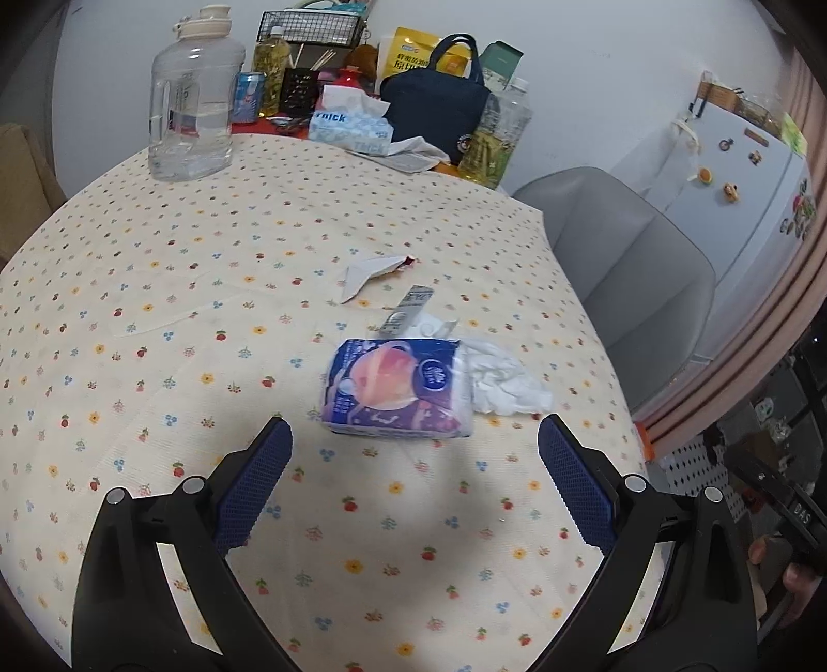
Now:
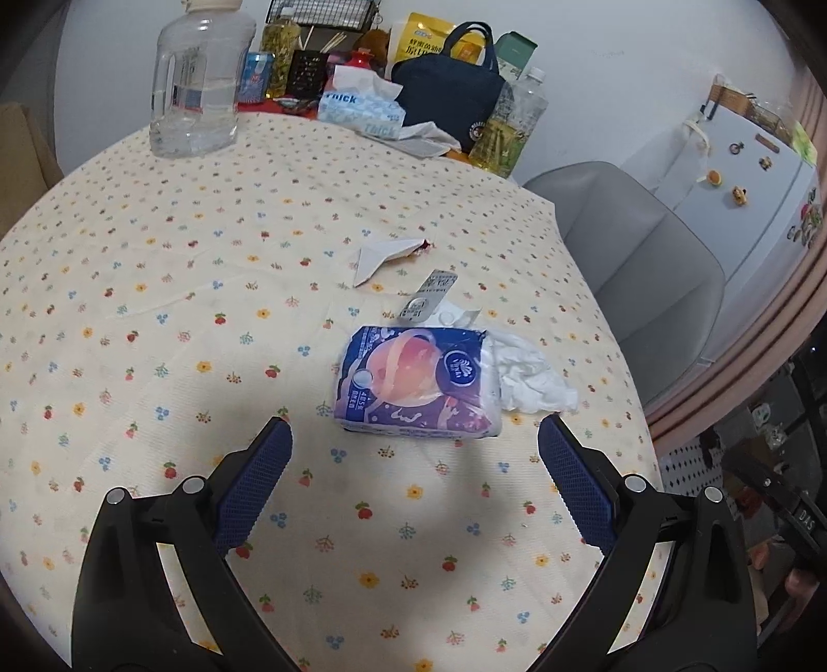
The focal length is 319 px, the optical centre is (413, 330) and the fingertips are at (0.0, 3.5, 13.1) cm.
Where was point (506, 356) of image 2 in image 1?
[480, 363]
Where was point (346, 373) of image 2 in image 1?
[332, 381]
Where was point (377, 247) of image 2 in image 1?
[363, 265]
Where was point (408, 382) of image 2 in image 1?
[387, 388]
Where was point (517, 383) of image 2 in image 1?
[491, 388]
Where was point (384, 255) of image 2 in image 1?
[369, 273]
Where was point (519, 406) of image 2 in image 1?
[494, 408]
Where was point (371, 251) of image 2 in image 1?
[357, 269]
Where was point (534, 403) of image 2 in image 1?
[509, 406]
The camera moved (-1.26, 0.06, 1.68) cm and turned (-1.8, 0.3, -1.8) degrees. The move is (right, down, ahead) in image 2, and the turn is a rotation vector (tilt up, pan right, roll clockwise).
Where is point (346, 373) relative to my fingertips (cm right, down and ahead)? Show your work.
Match in image 1: (332, 381)
Lens distortion: too large to triangulate
Depth by eye: about 14.2 cm
Right of the camera = (x - centre x) * depth / focal length = (346 - 413) * 14.2 / 319 = -3.0 cm
Down from the camera = (y - centre y) * depth / focal length = (373 - 330) * 14.2 / 319 = 1.9 cm
Offset = (right, down, depth) - fingertips = (-3.0, 1.9, 14.2) - (0.0, 3.5, 13.1) = (-3.0, -1.6, 1.1) cm
Is that point where the fingertips would close? no
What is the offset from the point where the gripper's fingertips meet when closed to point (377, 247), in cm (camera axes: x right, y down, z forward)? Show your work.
Match in image 1: (363, 265)
Lens distortion: small
Without the rotation = (363, 265) rotated by (1.8, -0.3, 1.8) degrees = (363, 253)
Shift in x = 363 - 377 = -14 px
Pixels from centre = 363 - 413 = -50 px
Depth = (focal length * move right - pixels from centre * move ahead) / shift = (319 * (-1.26) - (-50) * 1.68) / (-14) = (-401.94 - (-84)) / (-14) = -317.94 / (-14) = 22.7 cm
Right of the camera: about -2.7 cm
Down from the camera: about -6.1 cm
Offset = (right, down, depth) - fingertips = (-2.7, -6.1, 22.7) - (0.0, 3.5, 13.1) = (-2.7, -9.6, 9.6) cm
Is that point where the fingertips would close? no
